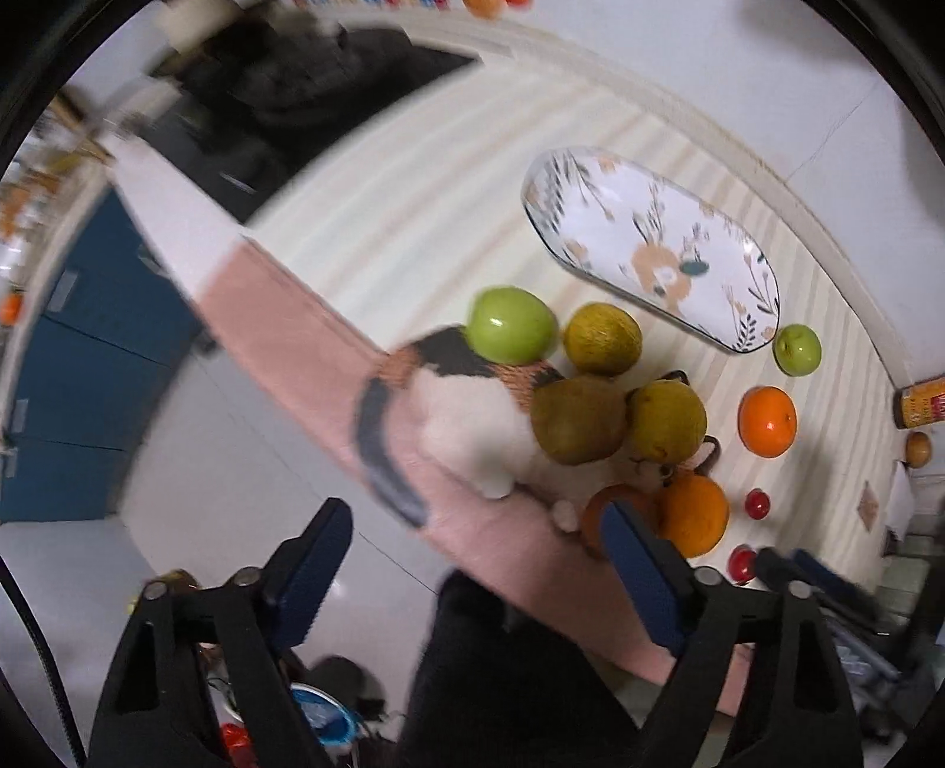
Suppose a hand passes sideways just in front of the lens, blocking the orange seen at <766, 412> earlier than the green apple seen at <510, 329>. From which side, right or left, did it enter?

right

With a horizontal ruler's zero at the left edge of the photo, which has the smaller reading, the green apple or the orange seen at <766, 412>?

the green apple

